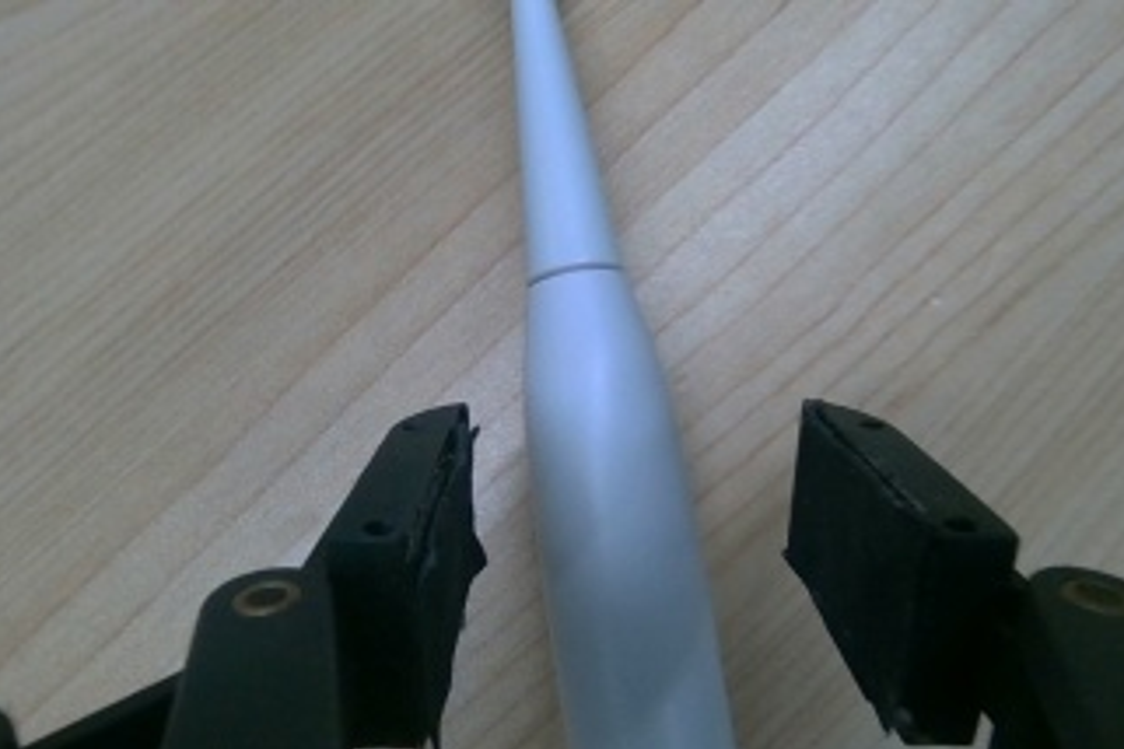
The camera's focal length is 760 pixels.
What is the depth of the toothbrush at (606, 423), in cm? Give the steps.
Real size ~ 2.1 cm
Endpoints: (532, 435), (670, 413)
Apparent size = sqrt((670 - 532)**2 + (435 - 413)**2) = 140 px
Depth = focal length * real size / apparent size = 760 * 2.1 / 140 = 11.4 cm
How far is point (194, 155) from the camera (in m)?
0.145
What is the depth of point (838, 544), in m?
0.087
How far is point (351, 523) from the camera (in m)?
0.074
